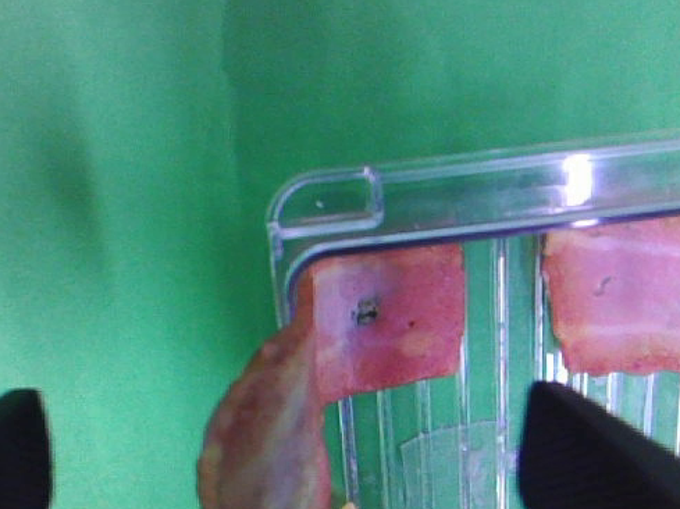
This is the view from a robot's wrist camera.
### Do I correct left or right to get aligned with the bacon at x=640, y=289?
Right, I think.

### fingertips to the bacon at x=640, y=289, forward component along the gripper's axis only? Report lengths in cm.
6.3 cm or so.

